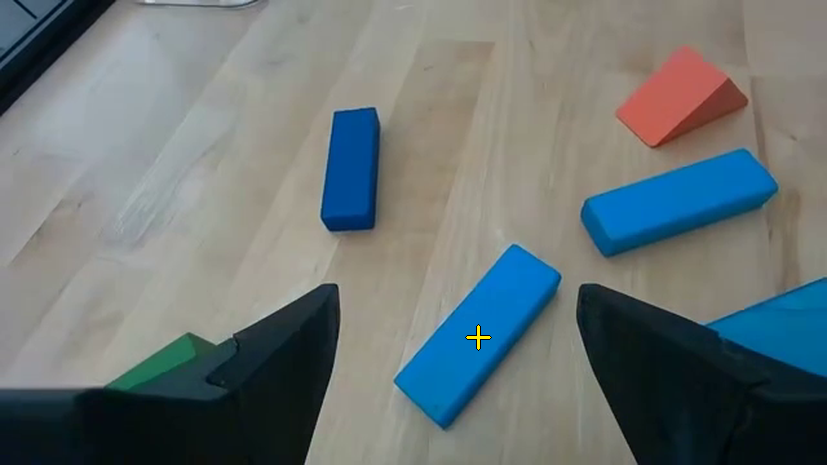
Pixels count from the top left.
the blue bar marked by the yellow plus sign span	7.5 cm.
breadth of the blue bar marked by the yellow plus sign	2.6 cm.
